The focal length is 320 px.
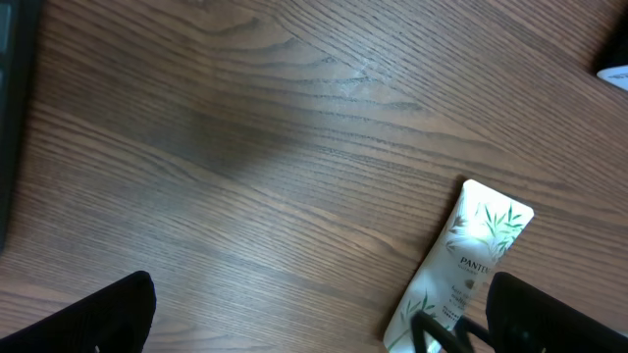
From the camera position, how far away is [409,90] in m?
0.261

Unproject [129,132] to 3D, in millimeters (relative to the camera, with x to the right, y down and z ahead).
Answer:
(-144, -34, 244)

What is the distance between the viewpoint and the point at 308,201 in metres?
0.284

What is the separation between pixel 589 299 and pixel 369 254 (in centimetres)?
28.5

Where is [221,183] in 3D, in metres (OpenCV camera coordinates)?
(-0.079, 0.006, 0.268)

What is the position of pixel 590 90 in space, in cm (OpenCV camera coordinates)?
(24.5, -7.7, 28.1)

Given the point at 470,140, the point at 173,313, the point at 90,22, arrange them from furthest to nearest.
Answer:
the point at 173,313 → the point at 470,140 → the point at 90,22

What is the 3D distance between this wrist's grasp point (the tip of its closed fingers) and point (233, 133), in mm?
185

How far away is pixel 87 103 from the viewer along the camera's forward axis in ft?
0.767

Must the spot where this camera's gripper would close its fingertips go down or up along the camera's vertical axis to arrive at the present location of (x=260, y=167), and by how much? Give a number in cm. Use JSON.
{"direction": "up", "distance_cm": 4.2}

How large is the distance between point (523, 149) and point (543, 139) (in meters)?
0.020

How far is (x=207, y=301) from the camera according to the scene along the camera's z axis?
1.005ft

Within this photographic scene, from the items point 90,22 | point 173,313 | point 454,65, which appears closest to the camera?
point 90,22

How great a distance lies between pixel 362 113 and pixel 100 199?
8.91 inches

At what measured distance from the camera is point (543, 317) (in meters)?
0.071

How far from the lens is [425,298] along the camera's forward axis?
31.9 centimetres

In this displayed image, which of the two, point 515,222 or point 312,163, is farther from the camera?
point 515,222

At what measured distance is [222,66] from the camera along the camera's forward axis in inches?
9.34

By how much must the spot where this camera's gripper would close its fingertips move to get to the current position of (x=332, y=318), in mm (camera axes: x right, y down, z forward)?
(19, 114, 238)

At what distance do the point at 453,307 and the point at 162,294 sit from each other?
27.9 cm

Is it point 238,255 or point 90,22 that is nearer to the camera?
point 90,22

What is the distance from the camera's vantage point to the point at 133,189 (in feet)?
0.853

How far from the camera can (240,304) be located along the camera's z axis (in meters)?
0.312

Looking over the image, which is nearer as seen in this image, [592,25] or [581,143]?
[592,25]

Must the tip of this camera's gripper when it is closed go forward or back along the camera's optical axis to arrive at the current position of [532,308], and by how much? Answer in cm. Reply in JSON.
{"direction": "back", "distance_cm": 2.1}

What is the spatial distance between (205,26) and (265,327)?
11.12 inches

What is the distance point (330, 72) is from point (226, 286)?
0.217 m
